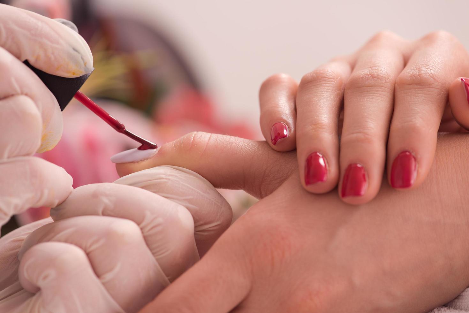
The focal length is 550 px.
<question>width of the nail polish brush at (73, 91)? Answer in centimeters.</question>
<answer>The breadth of the nail polish brush at (73, 91) is about 1.4cm.</answer>
